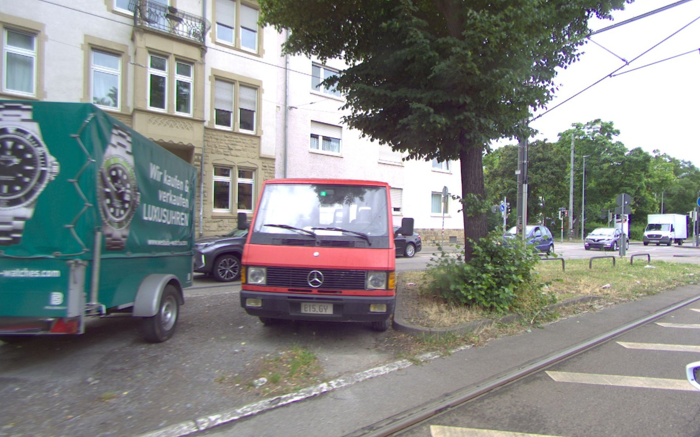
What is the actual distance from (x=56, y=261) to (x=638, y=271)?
12.6 metres

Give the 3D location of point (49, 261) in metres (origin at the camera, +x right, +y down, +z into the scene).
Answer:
(-2.53, 0.35, 3.06)

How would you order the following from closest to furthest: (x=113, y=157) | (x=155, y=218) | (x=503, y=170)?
(x=113, y=157) < (x=155, y=218) < (x=503, y=170)

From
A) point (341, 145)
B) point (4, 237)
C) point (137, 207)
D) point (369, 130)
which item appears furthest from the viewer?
point (341, 145)

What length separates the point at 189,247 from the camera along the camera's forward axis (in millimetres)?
5523

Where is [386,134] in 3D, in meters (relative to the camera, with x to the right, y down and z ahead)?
(0.69, -1.54, 6.95)

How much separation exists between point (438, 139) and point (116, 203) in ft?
17.8

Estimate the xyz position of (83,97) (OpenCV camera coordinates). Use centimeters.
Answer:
(-232, -101, 318)

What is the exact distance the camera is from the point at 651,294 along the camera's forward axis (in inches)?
295

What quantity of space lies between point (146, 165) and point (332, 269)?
2.50 meters

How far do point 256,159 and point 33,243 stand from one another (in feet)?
46.4

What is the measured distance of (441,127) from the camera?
5.50m

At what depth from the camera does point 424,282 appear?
665 cm

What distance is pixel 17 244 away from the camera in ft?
9.93

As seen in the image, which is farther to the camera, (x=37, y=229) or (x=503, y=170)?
(x=503, y=170)

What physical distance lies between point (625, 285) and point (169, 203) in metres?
9.22

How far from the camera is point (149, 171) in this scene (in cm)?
429

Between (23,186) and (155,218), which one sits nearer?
(23,186)

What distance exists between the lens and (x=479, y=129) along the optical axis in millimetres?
5652

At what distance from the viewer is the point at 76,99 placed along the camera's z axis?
3.13 m

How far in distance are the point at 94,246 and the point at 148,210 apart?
1.13 metres

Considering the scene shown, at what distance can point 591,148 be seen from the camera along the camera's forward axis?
39.4m
